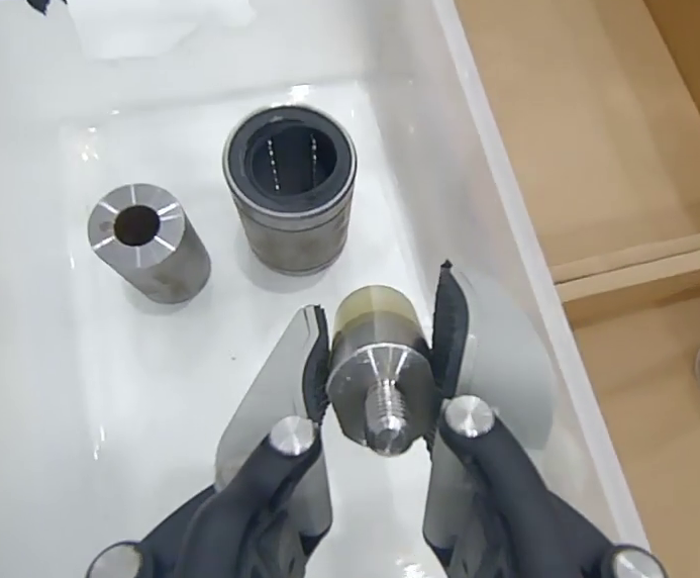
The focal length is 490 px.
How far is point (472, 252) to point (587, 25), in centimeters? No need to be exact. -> 23 centimeters
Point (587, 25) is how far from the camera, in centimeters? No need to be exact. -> 31 centimeters
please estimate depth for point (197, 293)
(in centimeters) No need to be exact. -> 25 centimeters
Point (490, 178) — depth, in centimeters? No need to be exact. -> 17 centimeters
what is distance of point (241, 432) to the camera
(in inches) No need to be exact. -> 4 inches
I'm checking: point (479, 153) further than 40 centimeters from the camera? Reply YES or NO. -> NO
